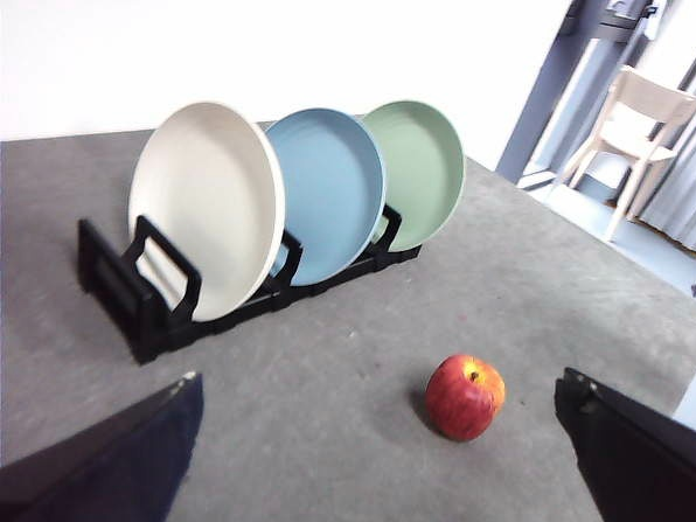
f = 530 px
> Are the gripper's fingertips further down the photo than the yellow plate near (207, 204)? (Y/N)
Y
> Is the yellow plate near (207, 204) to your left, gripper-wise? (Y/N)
Y
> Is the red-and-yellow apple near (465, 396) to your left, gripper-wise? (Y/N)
N
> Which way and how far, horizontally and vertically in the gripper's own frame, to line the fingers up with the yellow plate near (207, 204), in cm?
17.5 centimeters left and 4.3 centimeters down
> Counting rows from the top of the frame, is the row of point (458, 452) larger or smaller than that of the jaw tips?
larger
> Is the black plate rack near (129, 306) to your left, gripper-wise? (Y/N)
Y
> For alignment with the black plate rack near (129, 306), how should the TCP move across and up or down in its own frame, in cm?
22.1 centimeters left and 11.2 centimeters down
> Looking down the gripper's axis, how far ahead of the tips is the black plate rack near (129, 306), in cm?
31.3 centimeters
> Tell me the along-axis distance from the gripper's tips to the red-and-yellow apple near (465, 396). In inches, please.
11.6 inches
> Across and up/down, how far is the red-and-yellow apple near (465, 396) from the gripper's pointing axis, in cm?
7.4 centimeters right and 19.2 centimeters down
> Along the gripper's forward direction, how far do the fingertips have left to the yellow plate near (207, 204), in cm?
40.8 centimeters
